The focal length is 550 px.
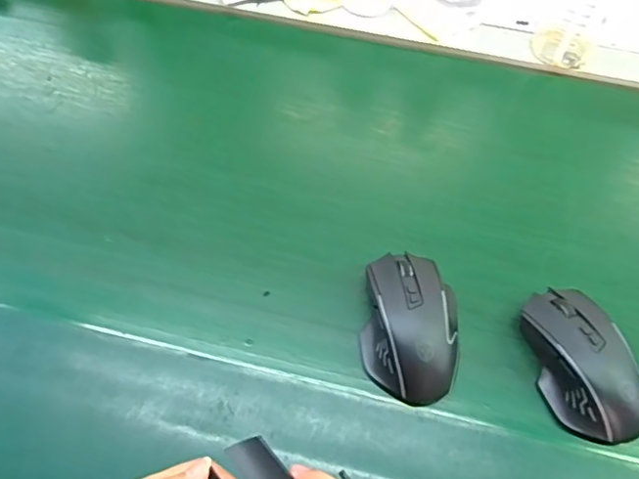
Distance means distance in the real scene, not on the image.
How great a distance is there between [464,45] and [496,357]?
0.36 metres

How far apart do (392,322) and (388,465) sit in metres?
0.10

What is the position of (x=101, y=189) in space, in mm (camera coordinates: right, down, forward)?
(-202, -47, 504)

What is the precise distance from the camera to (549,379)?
0.42 m

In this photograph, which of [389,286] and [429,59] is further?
[429,59]

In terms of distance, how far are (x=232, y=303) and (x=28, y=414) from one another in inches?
6.61

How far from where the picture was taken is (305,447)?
0.38 meters

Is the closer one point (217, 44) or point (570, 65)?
point (570, 65)

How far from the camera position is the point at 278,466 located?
30.3 centimetres

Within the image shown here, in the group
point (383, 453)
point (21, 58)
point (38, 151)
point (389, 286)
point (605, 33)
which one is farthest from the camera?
point (605, 33)

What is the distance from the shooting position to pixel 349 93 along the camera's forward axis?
76.9 cm

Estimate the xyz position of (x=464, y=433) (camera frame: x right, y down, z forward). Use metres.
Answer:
(0.104, 0.139, 0.394)

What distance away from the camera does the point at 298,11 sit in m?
0.63

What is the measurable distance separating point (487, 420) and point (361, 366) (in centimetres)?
10.1

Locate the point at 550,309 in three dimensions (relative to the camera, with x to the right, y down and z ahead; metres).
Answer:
(0.181, 0.055, 0.432)

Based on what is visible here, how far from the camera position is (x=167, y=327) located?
0.43m

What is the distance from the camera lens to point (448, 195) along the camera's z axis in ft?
1.69

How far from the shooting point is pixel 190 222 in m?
0.48

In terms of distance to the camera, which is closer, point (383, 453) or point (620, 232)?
point (383, 453)

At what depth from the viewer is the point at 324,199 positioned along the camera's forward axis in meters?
0.50

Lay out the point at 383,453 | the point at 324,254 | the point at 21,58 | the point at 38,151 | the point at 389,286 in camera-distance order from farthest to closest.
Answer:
1. the point at 21,58
2. the point at 38,151
3. the point at 324,254
4. the point at 389,286
5. the point at 383,453

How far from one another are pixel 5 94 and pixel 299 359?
41.0cm

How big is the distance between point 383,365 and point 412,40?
1.266 feet
